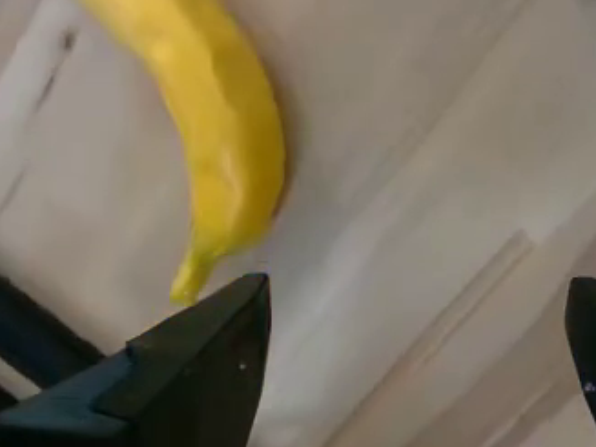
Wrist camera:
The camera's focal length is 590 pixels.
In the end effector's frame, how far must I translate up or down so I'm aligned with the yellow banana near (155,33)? 4.0 cm up.
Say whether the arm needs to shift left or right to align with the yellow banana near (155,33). Left.
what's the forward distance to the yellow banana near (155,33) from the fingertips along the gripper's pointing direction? Roughly 11.6 cm.
